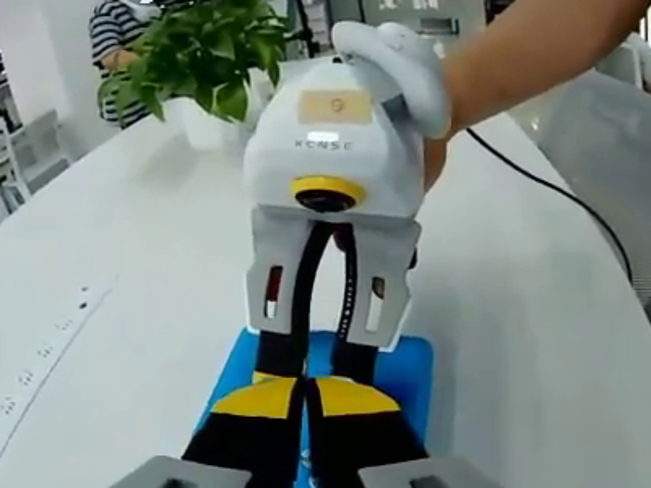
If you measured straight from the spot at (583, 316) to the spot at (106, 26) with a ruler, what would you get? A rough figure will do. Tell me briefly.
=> approx 1699 mm
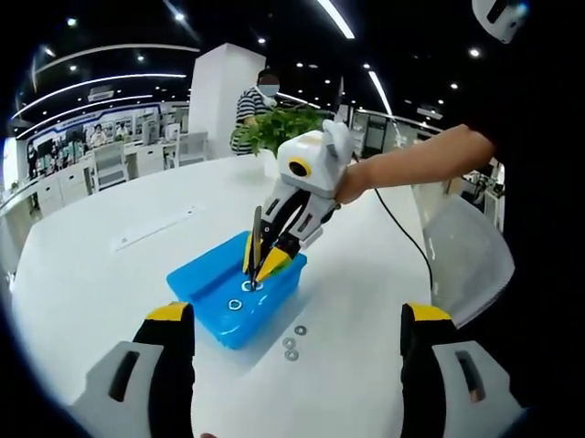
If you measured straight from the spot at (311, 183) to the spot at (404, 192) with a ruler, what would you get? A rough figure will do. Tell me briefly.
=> approx 911 mm
